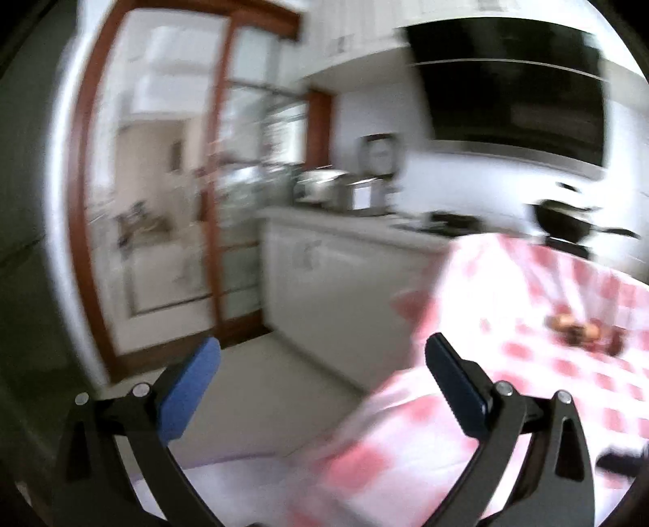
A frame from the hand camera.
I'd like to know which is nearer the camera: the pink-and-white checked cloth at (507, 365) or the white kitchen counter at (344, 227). The pink-and-white checked cloth.
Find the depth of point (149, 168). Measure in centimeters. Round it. 96 cm.
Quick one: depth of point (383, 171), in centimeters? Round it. 123 cm.
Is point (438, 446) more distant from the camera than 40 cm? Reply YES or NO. NO.
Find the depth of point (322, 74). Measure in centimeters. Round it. 112 cm.
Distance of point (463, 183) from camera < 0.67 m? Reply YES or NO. NO.
